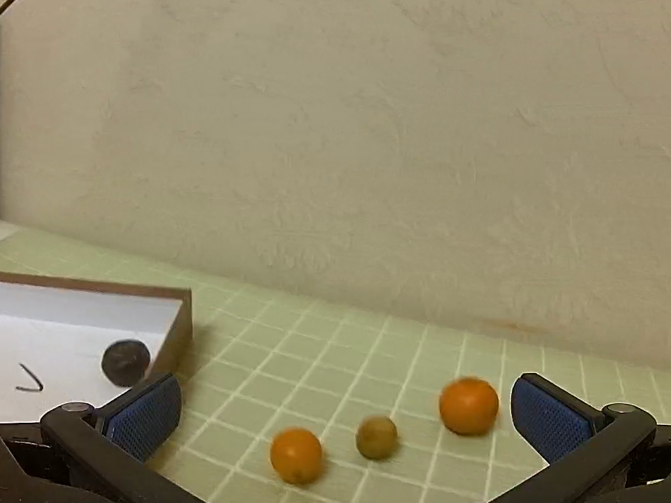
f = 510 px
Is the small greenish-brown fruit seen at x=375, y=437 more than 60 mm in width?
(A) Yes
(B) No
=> (B) No
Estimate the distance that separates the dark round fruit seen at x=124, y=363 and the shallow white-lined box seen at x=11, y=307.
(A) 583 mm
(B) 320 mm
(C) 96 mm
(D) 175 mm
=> (D) 175 mm
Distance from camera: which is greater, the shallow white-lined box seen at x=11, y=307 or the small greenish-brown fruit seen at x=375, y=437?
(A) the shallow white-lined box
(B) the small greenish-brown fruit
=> (A) the shallow white-lined box
